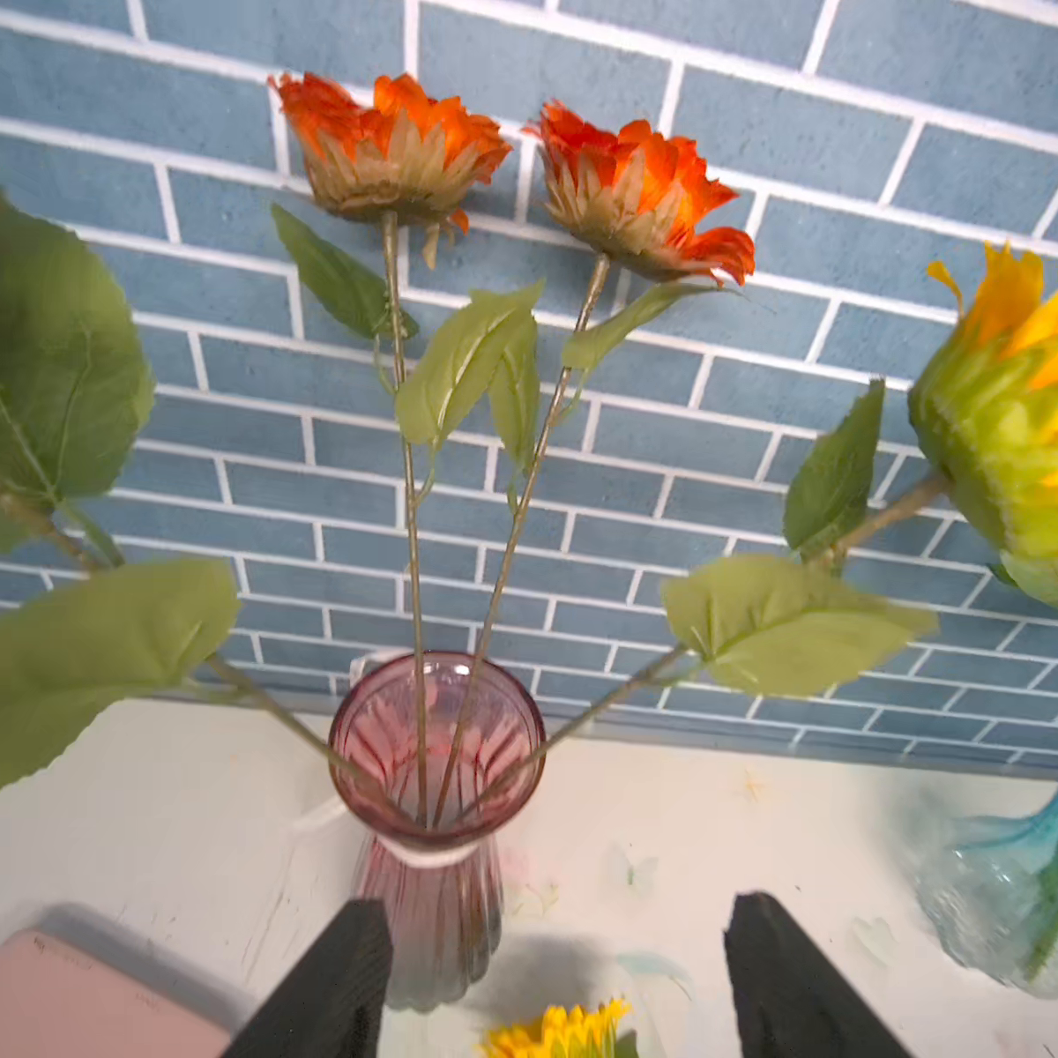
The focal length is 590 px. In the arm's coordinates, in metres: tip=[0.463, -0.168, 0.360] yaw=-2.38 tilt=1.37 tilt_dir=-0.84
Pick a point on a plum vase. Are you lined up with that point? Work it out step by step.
Plum vase: at (429, 880)
Going straight down, the gripper lands: below the image
Gap right in the image ≈ -0.024 m
Gap up in the image ≈ 0.096 m
Image right, in the arm's axes = (cos(yaw), sin(yaw)) = (cos(-2.38), sin(-2.38)) = (-0.724, -0.690)
Image up, in the arm's axes = (-sin(yaw), cos(yaw)) = (0.690, -0.724)
Move = gap right · image right + gap up · image up = -0.024 · (-0.724, -0.690) + 0.096 · (0.690, -0.724) = (0.084, -0.053) m
Goal = tip + move = (0.463, -0.168) + (0.084, -0.053) = (0.547, -0.221) m
Distance to move = √(0.084² + (-0.053)²) = 0.099 m
Lined up (within 0.02 m)? 0.099 ≥ 0.02, so no
